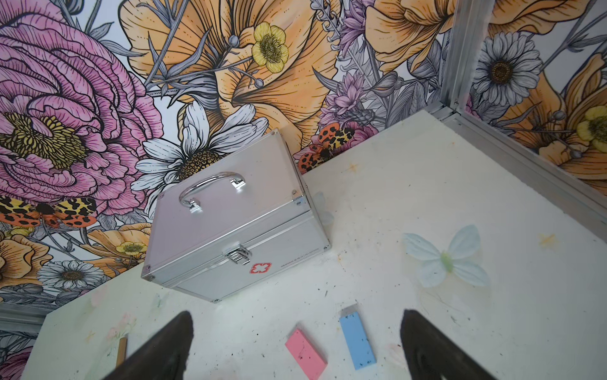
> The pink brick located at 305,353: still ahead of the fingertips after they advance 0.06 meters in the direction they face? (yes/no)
yes
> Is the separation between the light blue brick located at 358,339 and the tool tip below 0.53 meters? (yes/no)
yes
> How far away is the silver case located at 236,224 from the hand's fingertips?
20.6 centimeters
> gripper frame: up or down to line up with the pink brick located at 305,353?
down
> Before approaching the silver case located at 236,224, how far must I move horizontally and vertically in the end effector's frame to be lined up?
left 7.8 centimeters and down 6.5 centimeters
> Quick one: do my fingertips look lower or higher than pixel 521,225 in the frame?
lower
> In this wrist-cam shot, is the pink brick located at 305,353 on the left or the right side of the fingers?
right
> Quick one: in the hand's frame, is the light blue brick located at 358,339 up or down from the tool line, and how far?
down 20.1 centimeters
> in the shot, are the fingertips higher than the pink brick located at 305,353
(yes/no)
yes
